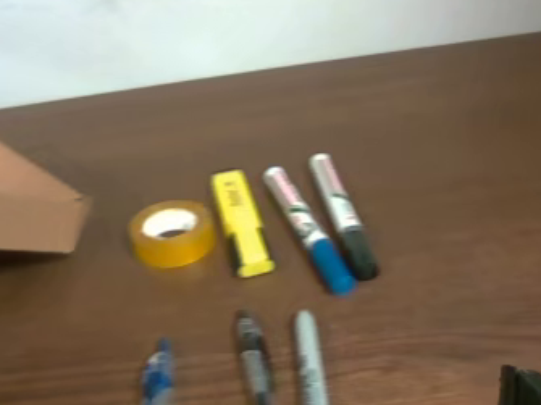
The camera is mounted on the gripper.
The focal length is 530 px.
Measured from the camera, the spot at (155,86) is 605 millimetres away.
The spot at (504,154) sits 433 millimetres from the camera.
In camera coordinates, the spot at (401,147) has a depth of 453 millimetres.
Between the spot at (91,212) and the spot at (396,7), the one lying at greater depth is the spot at (396,7).
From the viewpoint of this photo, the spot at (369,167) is 434 millimetres away.
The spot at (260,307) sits 321 millimetres from the camera.
